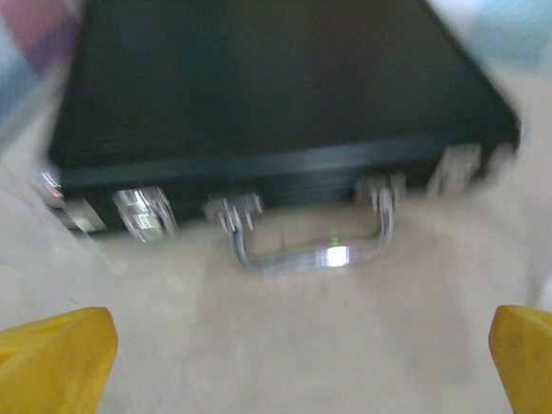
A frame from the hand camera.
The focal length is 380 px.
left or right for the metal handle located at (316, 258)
right
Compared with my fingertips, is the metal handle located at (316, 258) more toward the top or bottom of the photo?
top
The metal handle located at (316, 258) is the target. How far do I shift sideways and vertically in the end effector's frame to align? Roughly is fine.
0.01 metres right; 0.07 metres down
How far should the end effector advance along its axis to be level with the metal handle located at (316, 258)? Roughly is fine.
about 0.12 metres
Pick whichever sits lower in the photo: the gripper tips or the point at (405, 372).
the point at (405, 372)
